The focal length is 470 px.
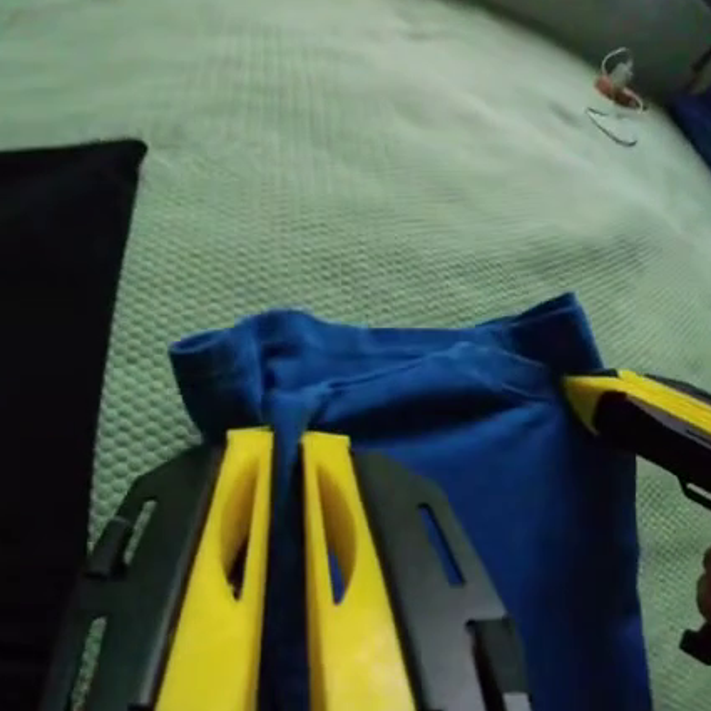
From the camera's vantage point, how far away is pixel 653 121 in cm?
131.5

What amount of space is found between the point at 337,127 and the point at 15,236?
33.4 cm

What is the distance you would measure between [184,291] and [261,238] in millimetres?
79

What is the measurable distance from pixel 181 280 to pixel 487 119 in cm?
56.3

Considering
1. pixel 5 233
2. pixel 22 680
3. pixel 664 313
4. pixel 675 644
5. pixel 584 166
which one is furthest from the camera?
pixel 584 166

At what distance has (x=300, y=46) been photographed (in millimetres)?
579

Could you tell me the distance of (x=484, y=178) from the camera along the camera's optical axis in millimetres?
535

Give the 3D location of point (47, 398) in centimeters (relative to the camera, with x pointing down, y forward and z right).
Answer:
(1.8, 22.5, -17.1)

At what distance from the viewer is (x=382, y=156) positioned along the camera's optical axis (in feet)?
1.56

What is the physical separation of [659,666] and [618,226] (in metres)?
0.57

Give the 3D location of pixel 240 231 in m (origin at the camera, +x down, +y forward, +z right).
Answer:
(-0.096, 0.345, -0.084)

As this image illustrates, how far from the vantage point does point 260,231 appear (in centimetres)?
35.3

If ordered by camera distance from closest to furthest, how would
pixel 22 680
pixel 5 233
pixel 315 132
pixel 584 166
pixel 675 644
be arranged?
pixel 22 680, pixel 5 233, pixel 675 644, pixel 315 132, pixel 584 166

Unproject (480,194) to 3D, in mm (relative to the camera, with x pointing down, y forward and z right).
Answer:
(-181, 510, 140)

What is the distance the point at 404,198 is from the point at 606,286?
0.27m

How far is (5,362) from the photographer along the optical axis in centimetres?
22.3

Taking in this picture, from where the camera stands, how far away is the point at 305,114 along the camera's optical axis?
1.542 feet

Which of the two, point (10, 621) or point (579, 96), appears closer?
point (10, 621)

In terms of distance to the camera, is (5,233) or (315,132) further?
(315,132)

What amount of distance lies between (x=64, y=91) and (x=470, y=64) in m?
0.72

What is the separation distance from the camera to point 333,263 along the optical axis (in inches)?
14.39

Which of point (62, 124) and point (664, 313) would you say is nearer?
point (62, 124)

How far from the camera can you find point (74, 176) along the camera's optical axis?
0.998 ft
